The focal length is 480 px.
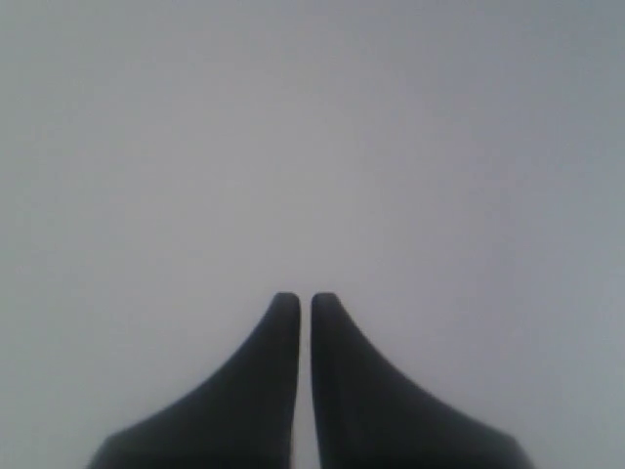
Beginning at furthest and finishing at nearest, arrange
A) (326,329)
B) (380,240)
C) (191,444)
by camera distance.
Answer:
(380,240), (326,329), (191,444)

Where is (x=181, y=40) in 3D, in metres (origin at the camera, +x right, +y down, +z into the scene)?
(-0.093, -0.124, 0.349)

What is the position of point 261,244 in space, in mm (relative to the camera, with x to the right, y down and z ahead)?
(-35, 23, 342)

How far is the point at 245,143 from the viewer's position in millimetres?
345

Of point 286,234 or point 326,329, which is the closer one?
point 326,329

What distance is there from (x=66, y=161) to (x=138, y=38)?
0.337ft

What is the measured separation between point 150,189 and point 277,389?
29.9cm

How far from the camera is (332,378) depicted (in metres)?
0.076

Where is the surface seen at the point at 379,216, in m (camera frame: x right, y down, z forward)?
(0.049, 0.003, 0.340)

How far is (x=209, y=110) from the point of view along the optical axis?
1.139 ft

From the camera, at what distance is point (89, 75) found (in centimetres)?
35.1

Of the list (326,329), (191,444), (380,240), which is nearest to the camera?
(191,444)

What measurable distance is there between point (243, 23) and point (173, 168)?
0.116 m

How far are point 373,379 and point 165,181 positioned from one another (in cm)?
29.5

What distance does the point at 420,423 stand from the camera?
0.061 m

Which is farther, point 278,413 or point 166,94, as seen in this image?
point 166,94

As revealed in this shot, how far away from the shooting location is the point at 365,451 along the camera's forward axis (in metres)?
0.051

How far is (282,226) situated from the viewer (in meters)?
0.342

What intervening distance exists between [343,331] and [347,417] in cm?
3.1

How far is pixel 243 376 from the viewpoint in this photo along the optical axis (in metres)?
0.076

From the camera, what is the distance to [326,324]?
3.80 inches

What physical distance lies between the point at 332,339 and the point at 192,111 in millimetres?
289

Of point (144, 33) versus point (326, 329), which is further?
point (144, 33)
